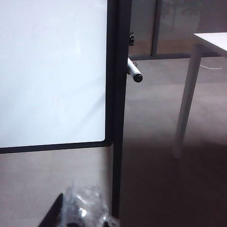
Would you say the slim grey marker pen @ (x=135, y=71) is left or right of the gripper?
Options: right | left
right
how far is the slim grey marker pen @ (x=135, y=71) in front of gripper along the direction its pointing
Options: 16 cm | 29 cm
29 cm
